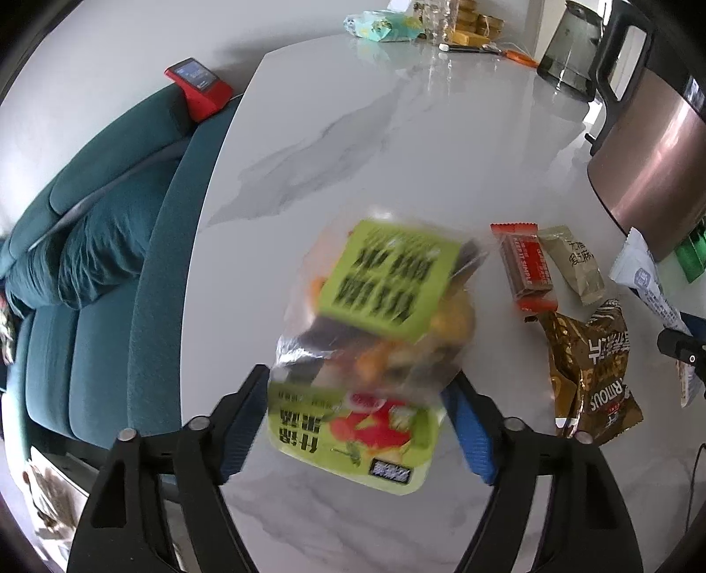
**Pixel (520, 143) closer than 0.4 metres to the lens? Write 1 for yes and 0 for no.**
1

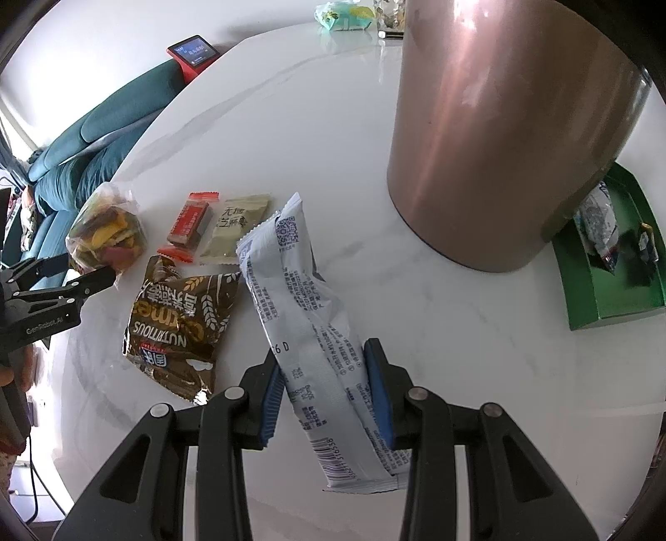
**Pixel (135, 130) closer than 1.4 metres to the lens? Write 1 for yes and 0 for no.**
1

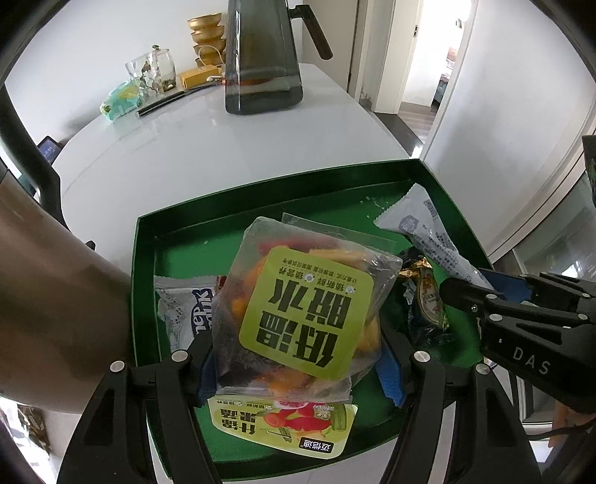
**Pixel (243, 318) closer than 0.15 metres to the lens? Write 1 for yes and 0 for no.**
1

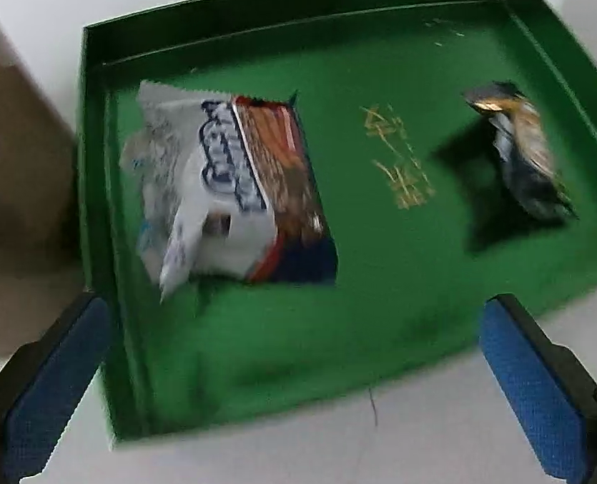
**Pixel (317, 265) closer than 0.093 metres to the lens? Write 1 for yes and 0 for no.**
0

